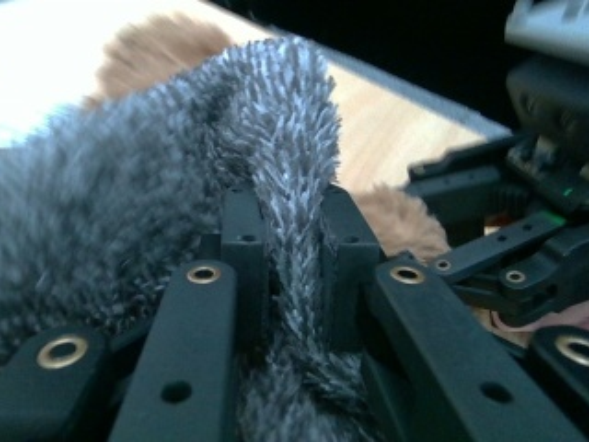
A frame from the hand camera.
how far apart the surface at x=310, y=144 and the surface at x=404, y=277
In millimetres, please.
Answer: 44 millimetres
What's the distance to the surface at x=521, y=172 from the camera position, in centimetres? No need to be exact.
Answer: 18 centimetres
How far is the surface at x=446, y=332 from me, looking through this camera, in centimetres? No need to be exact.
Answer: 6 centimetres
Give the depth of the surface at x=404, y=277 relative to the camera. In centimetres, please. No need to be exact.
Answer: 8 centimetres
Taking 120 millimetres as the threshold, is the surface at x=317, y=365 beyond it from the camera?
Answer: no
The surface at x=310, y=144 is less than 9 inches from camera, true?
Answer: yes
